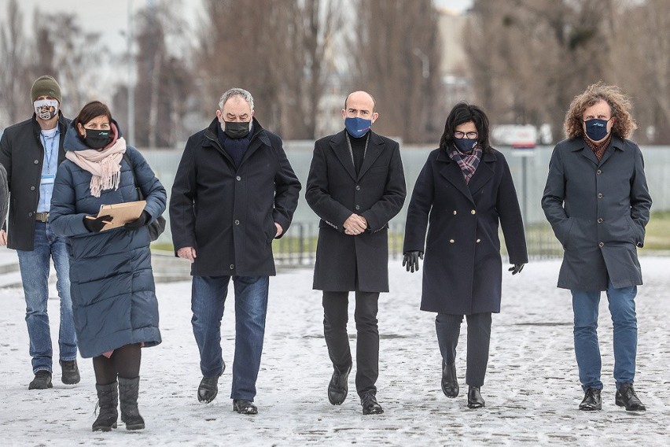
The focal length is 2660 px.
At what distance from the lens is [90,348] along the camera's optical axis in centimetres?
1393

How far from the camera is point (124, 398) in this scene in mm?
14109

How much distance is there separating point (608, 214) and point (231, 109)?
2261 mm

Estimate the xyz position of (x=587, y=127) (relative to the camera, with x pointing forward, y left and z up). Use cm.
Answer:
(1559, -148, 56)

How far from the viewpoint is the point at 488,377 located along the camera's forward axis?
17781 millimetres

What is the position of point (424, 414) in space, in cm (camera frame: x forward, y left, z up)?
(1493, -50, -107)

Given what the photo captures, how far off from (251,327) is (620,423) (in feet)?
7.67

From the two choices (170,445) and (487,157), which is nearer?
(170,445)

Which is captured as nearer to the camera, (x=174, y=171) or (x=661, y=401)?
(x=661, y=401)

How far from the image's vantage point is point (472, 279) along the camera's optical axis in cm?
1577

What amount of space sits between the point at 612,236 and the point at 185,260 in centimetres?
2843

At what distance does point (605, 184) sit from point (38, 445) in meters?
3.98

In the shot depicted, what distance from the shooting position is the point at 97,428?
46.0 ft

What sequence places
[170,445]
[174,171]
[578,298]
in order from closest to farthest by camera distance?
[170,445] < [578,298] < [174,171]

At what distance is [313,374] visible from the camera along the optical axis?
719 inches

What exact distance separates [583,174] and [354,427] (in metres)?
2.40

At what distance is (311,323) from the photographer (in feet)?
81.9

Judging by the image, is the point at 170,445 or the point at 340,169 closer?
the point at 170,445

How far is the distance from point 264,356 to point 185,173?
16.5 feet

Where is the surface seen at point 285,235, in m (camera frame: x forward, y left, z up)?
(56.16, 1.04, -0.26)

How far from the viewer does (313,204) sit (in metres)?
15.6

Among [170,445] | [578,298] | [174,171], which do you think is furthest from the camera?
[174,171]

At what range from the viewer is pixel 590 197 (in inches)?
610
